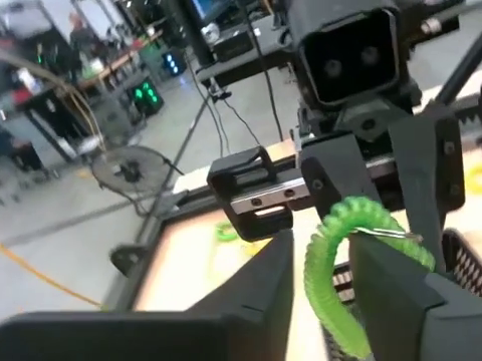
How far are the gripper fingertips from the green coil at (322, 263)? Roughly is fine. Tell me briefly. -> The green coil at (322, 263) sits 10 mm from the gripper's fingertips.
